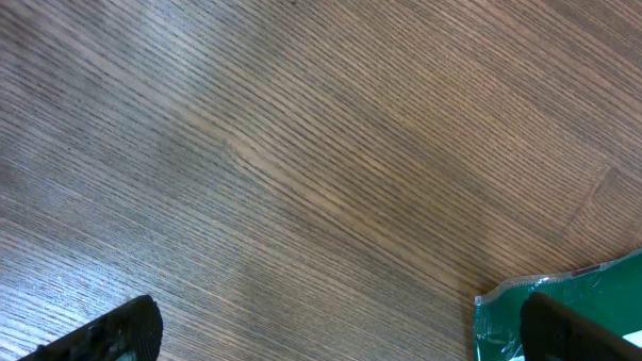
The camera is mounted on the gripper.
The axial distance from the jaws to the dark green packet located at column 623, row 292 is sixty-two millimetres.
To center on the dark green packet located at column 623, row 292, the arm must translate right.
